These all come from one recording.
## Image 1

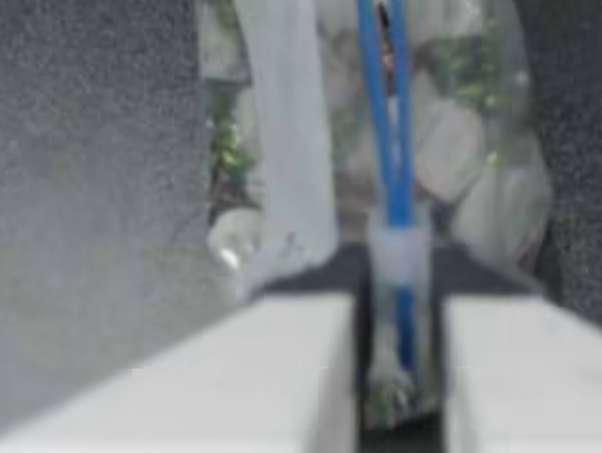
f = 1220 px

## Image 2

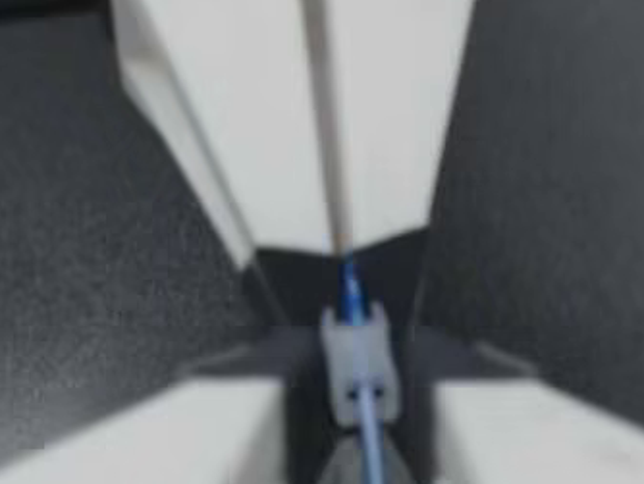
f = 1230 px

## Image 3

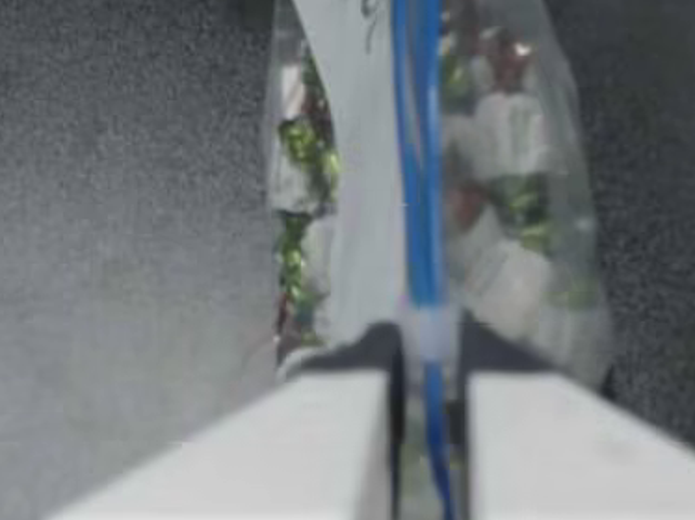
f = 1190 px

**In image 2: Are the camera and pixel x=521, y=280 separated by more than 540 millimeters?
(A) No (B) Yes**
A

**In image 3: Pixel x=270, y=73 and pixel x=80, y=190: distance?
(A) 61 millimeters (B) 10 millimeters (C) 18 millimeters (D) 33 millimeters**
A

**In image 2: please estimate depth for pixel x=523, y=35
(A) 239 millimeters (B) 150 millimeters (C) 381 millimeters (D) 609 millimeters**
C

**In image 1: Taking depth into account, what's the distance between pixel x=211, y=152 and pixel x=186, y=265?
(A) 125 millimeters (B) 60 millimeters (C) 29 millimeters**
C

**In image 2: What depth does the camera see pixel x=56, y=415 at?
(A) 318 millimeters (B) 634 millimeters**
A

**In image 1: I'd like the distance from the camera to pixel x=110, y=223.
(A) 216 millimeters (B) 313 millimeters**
B

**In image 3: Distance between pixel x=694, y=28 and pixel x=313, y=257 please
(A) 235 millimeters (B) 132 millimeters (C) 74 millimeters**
B

